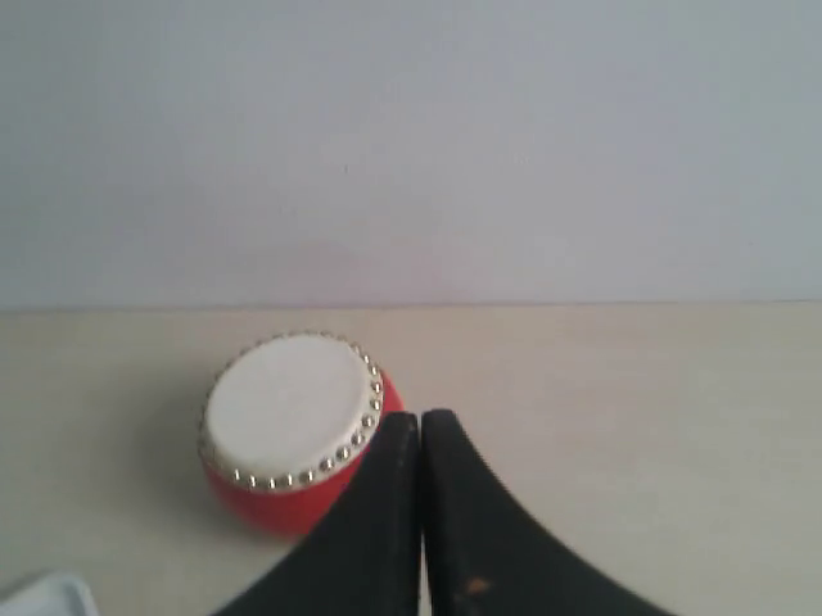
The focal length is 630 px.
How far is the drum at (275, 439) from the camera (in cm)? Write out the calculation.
Actual size ≈ 12.7 cm
Opposite edges: (228, 506), (347, 340)
Apparent size = √((347 − 228)² + (506 − 340)²) = 204 px
Distance from the camera = focal length × actual size / apparent size = 630 × 12.7 / 204 = 39.2 cm
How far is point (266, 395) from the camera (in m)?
0.41
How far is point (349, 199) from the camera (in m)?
0.49
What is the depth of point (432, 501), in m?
0.09
